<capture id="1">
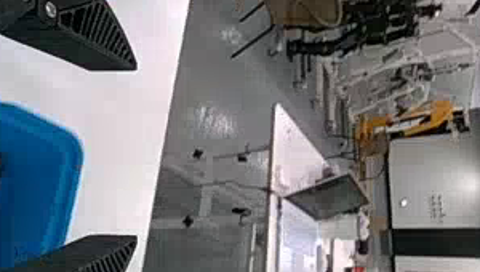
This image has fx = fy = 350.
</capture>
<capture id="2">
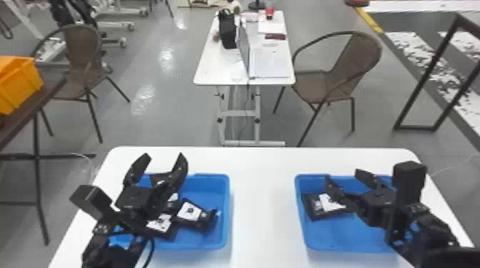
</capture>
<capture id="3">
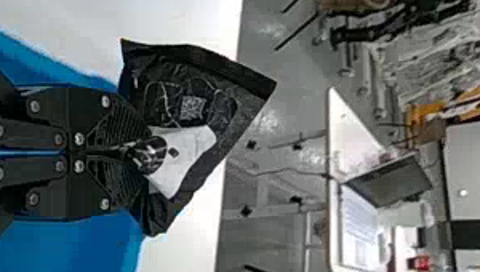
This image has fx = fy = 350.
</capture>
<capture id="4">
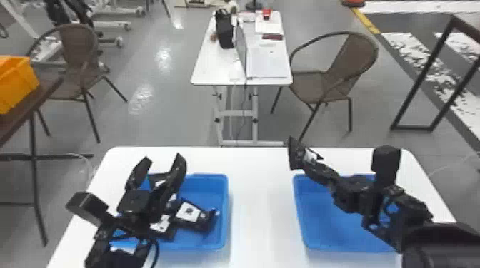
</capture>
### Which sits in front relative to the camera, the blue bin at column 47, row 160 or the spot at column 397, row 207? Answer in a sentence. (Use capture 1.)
Of the two, the blue bin at column 47, row 160 and the spot at column 397, row 207, the one nearest the camera is the blue bin at column 47, row 160.

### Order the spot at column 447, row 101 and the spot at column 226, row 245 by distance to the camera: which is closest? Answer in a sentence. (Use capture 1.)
Checking the spot at column 447, row 101 against the spot at column 226, row 245, the one with less depth is the spot at column 226, row 245.

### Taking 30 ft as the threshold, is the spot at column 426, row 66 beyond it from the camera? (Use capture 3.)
no

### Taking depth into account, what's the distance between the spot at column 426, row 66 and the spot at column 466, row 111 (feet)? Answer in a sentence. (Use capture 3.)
distance from the spot at column 426, row 66 to the spot at column 466, row 111 is roughly 4.9 ft

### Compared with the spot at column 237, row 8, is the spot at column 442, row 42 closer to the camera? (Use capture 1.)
no

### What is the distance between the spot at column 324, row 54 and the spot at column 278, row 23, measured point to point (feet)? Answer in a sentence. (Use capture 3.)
Going straight from the spot at column 324, row 54 to the spot at column 278, row 23 covers 2.7 ft.

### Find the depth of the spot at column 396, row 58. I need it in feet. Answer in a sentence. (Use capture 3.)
The spot at column 396, row 58 appears at a camera distance of 16.7 ft.

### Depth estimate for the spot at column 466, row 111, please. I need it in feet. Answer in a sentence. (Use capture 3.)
Along the camera's viewing axis, the spot at column 466, row 111 is 18.4 ft out.

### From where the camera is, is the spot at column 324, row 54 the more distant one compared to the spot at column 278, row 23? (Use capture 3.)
yes

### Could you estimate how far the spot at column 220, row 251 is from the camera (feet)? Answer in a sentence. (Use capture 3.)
From the lens, the spot at column 220, row 251 is about 5.4 ft away.

